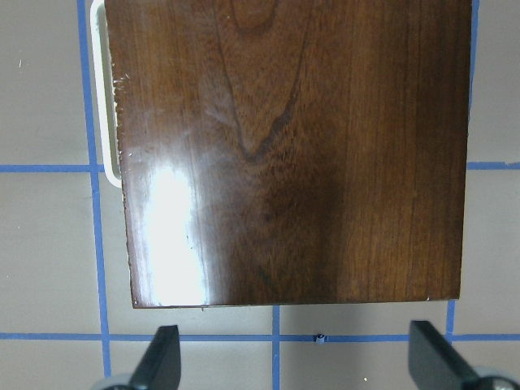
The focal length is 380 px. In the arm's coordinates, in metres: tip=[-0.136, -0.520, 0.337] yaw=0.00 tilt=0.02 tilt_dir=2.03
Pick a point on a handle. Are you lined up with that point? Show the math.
Handle: at (98, 18)
Going straight down, the gripper lands at: (281, 255)
Gap right in the image ~ -0.148 m
Gap up in the image ~ 0.195 m
Image right, in the arm's axes = (cos(yaw), sin(yaw)) = (cos(0.00), sin(0.00)) = (1.000, 0.000)
Image up, in the arm's axes = (-sin(yaw), cos(yaw)) = (0.000, 1.000)
Move = gap right * image right + gap up * image up = -0.148 * (1.000, 0.000) + 0.195 * (0.000, 1.000) = (-0.148, 0.195) m
Goal = tip + move = (-0.136, -0.520) + (-0.148, 0.195) = (-0.284, -0.325) m
Length of the move = sqrt((-0.148)**2 + 0.195**2) = 0.245 m
Lined up (within 0.02 m)? 0.245 >= 0.02, so no
